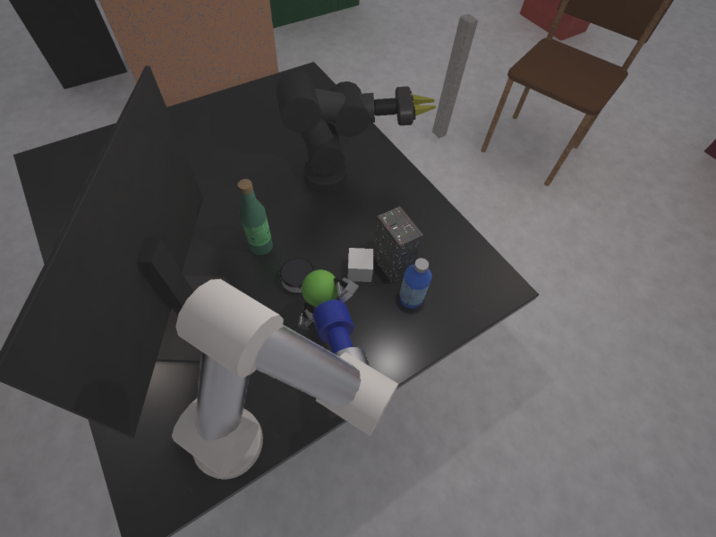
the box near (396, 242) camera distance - 91.1 centimetres
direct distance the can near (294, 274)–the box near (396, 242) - 26.4 centimetres
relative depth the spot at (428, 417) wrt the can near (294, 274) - 47.1 centimetres
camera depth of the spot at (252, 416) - 81.7 centimetres
